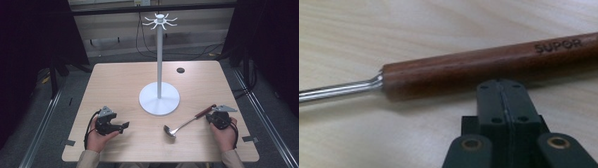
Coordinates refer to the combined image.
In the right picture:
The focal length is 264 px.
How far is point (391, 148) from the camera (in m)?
0.111
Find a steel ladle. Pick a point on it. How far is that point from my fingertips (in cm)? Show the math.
Where the fingertips would meet: pixel (496, 101), depth ≈ 11.2 cm
Steel ladle: pixel (516, 62), depth ≈ 11.4 cm
Ahead = object depth - fingertip depth = 11.4 - 11.2 = 0.2 cm
Right of the fingertips ≈ 0.9 cm
Down from the fingertips ≈ -1.7 cm
Total distance = √(ahead² + right² + down²) = √(0.2² + 0.9² + (-1.7)²) = 1.9 cm
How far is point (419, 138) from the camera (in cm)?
11.3
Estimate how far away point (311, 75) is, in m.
0.129
